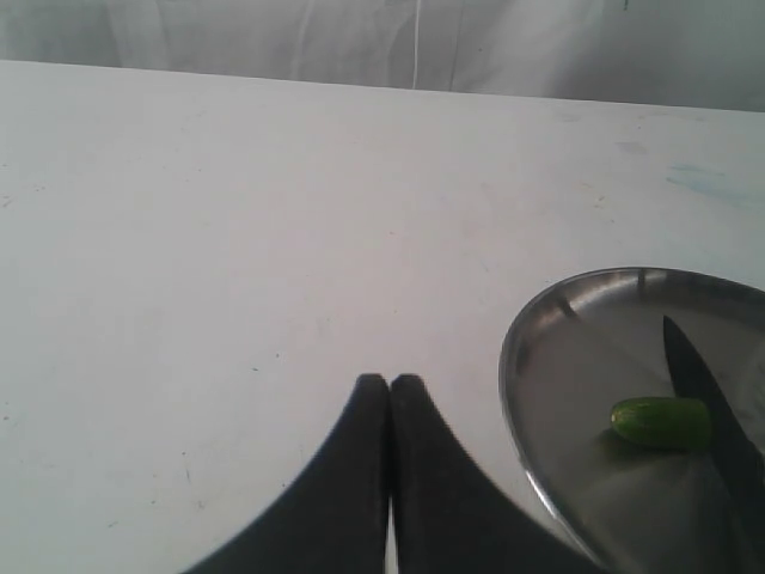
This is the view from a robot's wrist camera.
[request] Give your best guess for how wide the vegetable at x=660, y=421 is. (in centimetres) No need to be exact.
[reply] Approximately 3 centimetres
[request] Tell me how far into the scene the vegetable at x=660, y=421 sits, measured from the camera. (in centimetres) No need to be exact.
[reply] Approximately 30 centimetres
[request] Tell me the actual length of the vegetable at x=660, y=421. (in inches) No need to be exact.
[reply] Approximately 2 inches
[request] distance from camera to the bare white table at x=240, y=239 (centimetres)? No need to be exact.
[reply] Approximately 43 centimetres
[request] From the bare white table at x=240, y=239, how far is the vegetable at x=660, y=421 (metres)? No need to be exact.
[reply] Approximately 0.29 metres
